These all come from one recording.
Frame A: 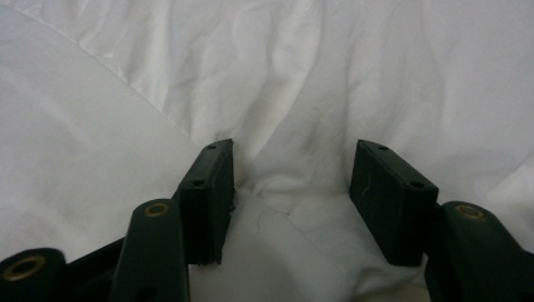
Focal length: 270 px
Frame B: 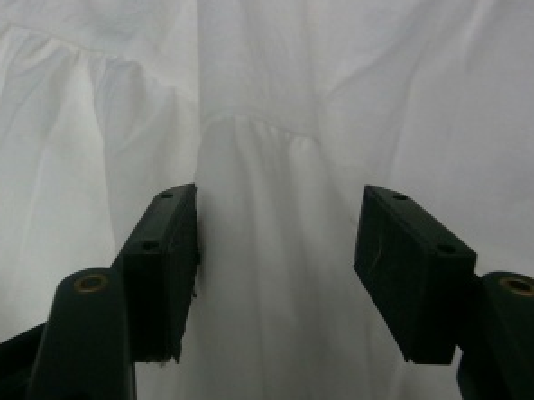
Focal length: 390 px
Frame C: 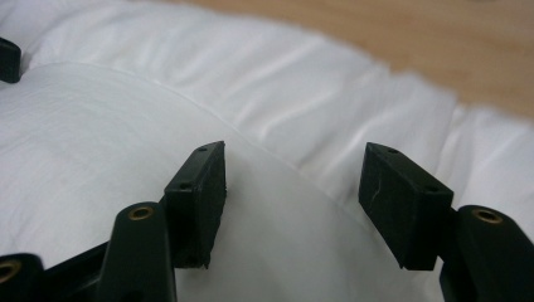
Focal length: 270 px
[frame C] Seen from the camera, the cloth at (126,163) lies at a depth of 18.0 centimetres.
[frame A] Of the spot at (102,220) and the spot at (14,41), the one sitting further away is the spot at (14,41).
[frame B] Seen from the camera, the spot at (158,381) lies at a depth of 11.2 centimetres.
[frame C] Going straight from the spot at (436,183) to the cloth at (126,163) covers 17.4 centimetres.
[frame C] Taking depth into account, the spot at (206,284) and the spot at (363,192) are 8.0 centimetres apart.
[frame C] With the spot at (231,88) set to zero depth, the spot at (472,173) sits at -5.6 centimetres.
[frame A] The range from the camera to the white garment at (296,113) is 13.0 centimetres.
